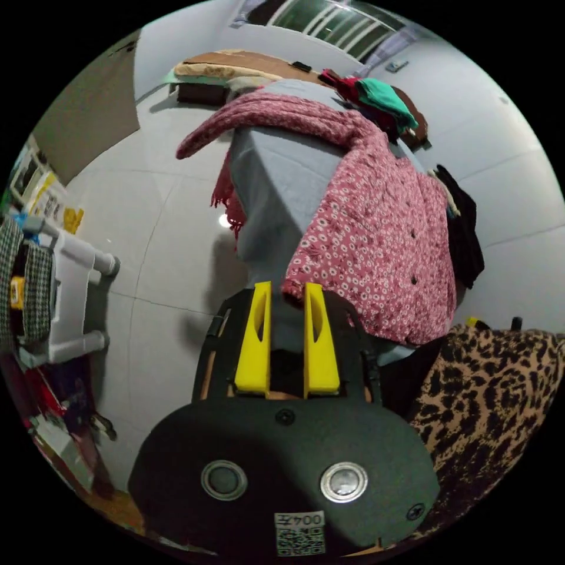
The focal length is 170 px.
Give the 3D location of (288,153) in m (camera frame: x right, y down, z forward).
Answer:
(0.009, -0.288, 0.285)

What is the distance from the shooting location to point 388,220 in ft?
1.11

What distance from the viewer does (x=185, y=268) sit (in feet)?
3.31

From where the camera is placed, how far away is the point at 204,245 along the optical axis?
1.07 m

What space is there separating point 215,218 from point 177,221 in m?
0.29

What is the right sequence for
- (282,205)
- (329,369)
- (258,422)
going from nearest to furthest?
1. (258,422)
2. (329,369)
3. (282,205)

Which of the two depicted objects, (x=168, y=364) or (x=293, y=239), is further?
(x=168, y=364)

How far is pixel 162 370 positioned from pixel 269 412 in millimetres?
1285

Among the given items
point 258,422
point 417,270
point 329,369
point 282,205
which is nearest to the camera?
point 258,422

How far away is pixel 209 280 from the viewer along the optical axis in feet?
3.46

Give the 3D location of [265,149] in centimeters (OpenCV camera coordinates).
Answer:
(-3.8, -28.1, 26.4)

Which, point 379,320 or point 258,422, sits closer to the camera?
point 258,422

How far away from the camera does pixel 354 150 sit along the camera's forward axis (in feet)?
1.00

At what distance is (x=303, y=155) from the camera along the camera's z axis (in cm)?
30.1

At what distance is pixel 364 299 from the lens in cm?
26.1

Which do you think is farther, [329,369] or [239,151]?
[239,151]

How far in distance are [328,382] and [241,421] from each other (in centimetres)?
3.9

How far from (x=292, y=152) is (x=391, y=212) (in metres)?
0.28

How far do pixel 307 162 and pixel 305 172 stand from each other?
3.8cm

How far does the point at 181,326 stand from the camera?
963 millimetres

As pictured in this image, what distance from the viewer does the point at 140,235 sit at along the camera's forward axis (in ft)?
2.96

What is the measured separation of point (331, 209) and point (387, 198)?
247 mm

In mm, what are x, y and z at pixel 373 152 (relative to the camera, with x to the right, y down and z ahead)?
(289, -441, 380)
